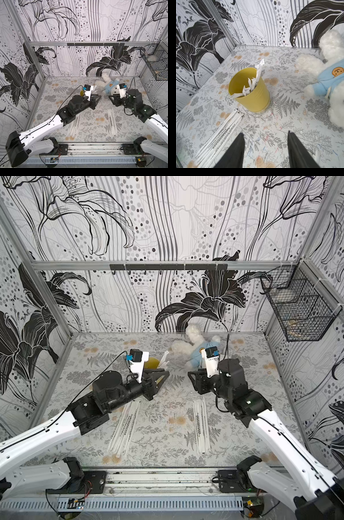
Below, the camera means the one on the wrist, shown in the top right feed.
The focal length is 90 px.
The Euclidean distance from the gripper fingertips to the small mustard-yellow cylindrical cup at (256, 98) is two hundred two millimetres.
